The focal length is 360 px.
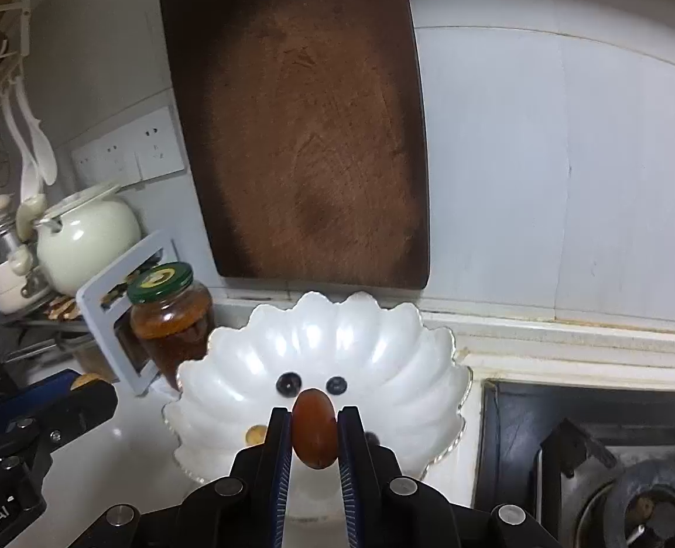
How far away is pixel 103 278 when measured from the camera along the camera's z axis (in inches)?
13.79

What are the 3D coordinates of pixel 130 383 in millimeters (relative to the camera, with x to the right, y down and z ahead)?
(-255, 129, 378)

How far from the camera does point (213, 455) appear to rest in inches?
11.09

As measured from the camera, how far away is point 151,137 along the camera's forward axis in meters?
0.414

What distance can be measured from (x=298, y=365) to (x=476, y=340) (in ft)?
0.698

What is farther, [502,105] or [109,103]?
[109,103]

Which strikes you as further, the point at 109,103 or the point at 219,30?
the point at 109,103

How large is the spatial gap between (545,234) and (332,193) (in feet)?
0.734

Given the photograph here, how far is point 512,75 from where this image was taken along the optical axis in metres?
0.269

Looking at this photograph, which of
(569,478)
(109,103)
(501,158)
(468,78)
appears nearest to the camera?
(569,478)

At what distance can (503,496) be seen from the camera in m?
0.237

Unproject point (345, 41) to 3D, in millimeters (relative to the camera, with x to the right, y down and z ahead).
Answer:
(10, -212, 278)

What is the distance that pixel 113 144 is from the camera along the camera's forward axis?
43.7 cm

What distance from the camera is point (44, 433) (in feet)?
0.289

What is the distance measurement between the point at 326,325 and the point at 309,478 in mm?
189

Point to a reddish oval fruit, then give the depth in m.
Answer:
[315, 428], 0.110 m

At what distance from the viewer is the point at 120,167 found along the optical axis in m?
0.452

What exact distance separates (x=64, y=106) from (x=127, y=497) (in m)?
0.596
